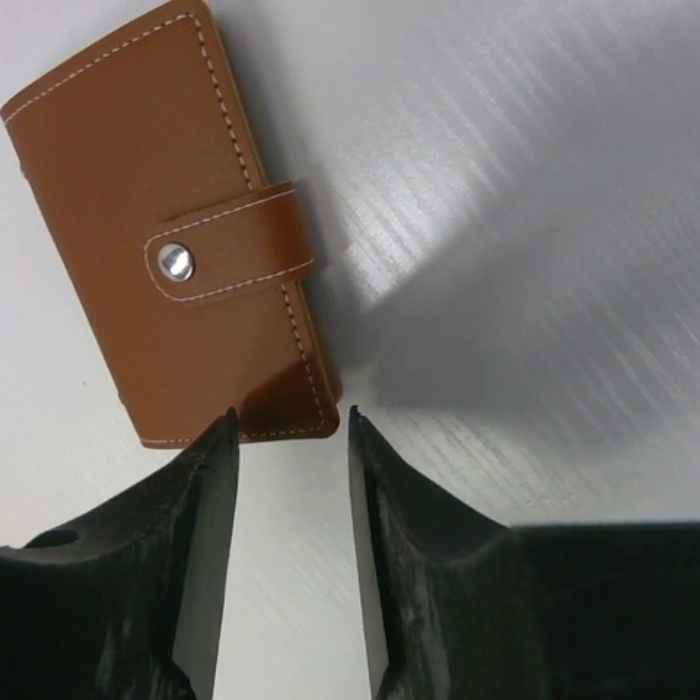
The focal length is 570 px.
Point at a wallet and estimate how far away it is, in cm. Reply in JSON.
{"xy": [187, 254], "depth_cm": 13.5}
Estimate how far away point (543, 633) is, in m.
0.031
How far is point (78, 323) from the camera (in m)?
0.196
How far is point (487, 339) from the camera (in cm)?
13.3
